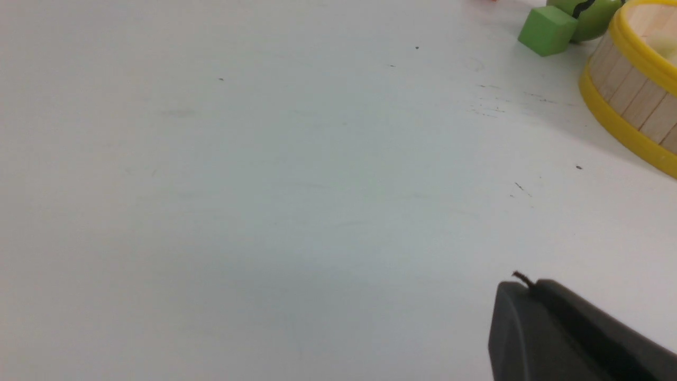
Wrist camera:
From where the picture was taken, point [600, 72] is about 41.1 cm away.
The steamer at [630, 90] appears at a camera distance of 37.6 cm.
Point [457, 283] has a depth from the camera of 24.7 cm.
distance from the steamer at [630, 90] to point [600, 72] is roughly 4.2 cm
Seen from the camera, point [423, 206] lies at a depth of 28.4 cm.
